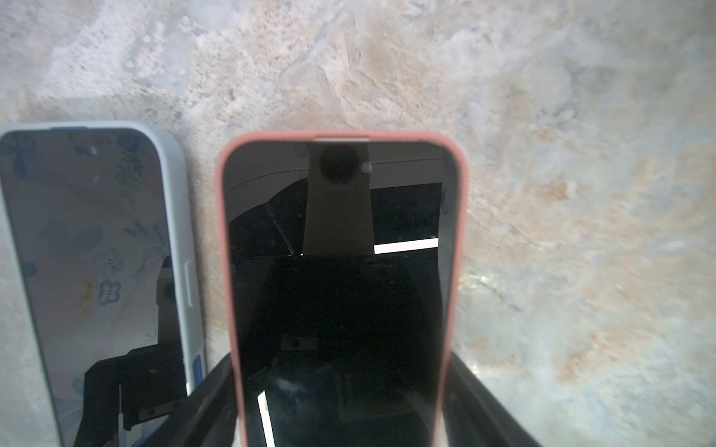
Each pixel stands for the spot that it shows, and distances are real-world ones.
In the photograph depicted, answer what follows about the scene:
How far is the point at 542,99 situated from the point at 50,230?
18.3cm

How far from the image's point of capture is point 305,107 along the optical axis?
90 millimetres

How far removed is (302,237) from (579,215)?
3.75 inches

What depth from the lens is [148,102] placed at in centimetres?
9.6

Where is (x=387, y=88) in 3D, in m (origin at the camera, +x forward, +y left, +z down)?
(0.086, -0.016, -0.044)

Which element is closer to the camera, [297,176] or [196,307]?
[297,176]

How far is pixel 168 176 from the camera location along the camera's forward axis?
88mm

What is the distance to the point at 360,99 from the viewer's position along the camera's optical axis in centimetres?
8.7

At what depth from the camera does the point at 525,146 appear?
0.276 feet

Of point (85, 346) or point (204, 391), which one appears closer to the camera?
point (204, 391)

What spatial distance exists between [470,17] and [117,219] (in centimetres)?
13.8

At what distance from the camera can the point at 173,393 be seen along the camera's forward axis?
4.11 inches

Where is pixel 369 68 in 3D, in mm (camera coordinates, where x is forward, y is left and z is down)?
(86, -10, -50)

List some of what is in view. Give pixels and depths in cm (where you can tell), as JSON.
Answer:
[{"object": "blue-cased phone", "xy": [88, 251], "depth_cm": 9.7}, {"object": "pink-cased phone", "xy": [340, 239]}]

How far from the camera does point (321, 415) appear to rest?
94 millimetres

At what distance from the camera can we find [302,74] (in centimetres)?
8.8

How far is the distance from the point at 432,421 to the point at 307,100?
0.379ft
